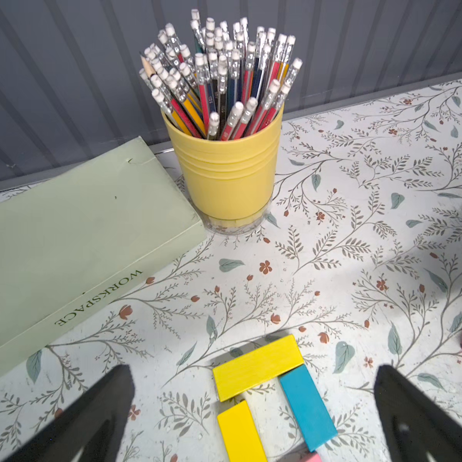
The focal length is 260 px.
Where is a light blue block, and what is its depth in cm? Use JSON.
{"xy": [318, 429], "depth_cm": 23.4}
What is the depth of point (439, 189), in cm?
38.8
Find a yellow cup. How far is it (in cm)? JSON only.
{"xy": [228, 169], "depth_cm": 24.0}
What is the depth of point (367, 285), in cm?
31.6
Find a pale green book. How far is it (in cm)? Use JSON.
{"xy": [30, 265], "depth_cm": 28.5}
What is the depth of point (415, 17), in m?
0.44
